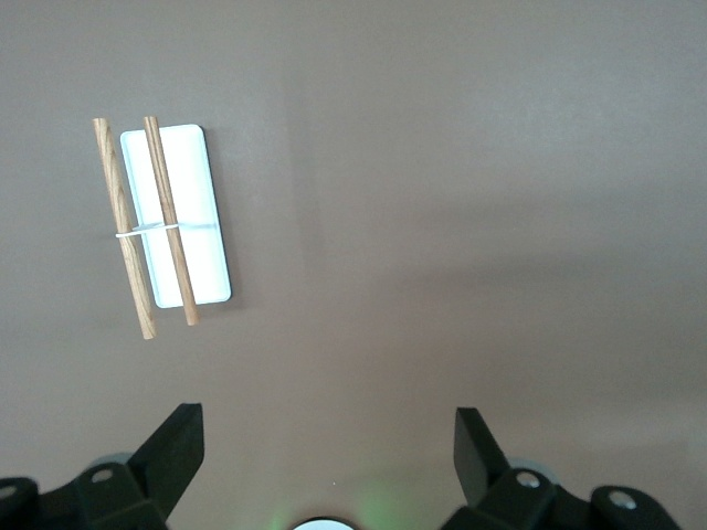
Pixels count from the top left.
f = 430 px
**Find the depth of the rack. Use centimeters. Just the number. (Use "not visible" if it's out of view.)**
48.5

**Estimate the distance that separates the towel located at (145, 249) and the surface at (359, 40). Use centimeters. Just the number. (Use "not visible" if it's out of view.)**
not visible

